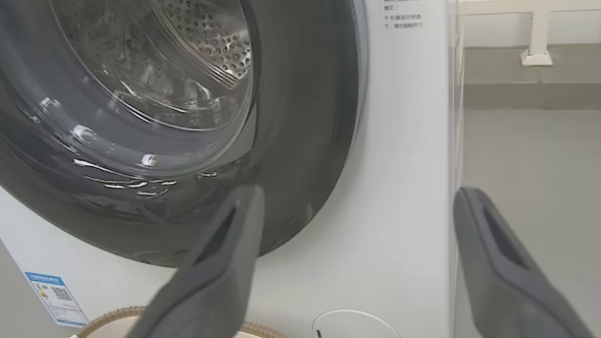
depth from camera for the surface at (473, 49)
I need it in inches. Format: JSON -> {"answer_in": 52.5}
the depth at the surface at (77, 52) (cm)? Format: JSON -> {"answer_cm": 55.0}
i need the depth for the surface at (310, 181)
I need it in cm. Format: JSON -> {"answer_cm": 40.9}
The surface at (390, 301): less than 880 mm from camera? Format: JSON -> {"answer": true}
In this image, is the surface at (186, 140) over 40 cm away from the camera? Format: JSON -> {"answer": true}
